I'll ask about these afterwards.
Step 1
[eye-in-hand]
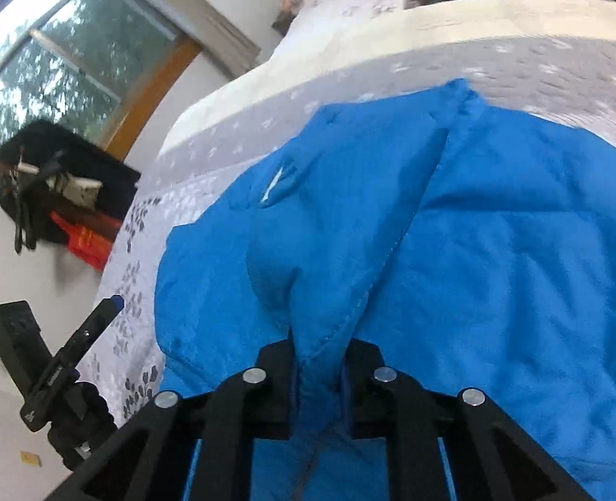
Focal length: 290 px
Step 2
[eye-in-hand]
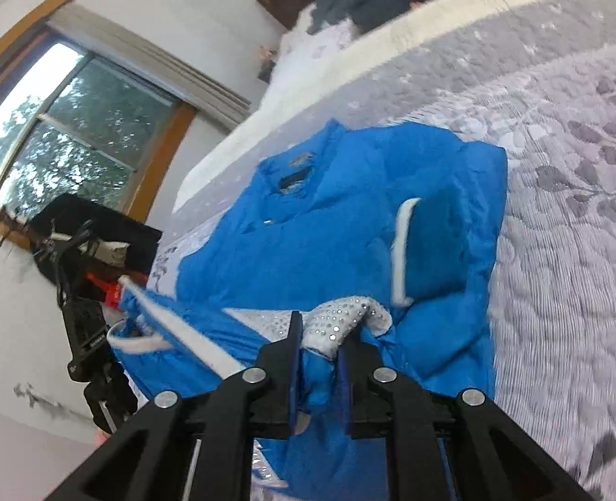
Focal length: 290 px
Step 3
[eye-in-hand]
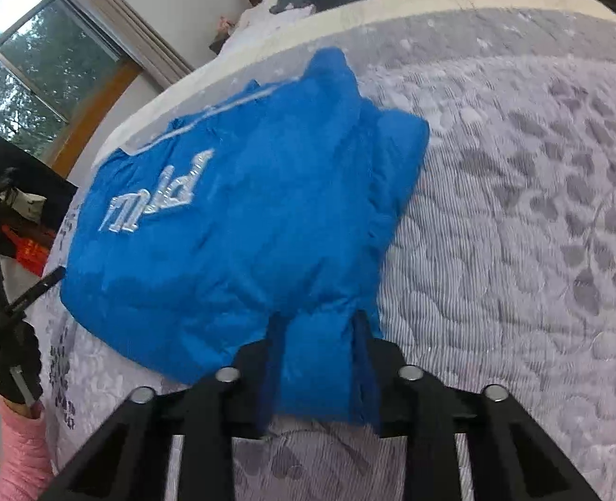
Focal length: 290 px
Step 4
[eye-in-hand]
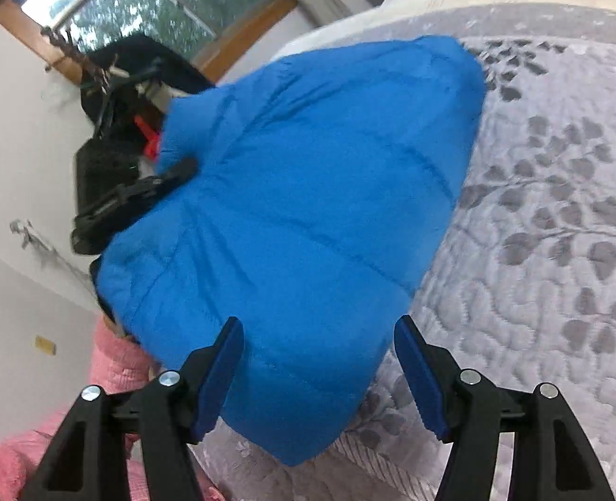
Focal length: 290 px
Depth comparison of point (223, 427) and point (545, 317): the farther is point (223, 427).
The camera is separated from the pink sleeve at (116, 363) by 24.1 cm.
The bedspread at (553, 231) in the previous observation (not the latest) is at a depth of 12.1 cm.
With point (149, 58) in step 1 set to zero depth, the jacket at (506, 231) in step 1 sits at -129.1 cm.
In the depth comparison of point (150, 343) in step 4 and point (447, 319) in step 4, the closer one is point (150, 343) in step 4.
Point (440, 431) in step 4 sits 6.3 cm from the camera.
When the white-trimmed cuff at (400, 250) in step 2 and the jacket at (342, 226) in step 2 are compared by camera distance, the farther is the jacket.
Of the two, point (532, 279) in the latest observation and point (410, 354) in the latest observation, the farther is point (532, 279) in the latest observation.
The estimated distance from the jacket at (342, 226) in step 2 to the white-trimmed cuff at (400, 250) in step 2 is 7.3 cm.
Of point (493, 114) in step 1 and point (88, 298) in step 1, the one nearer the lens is point (493, 114) in step 1.
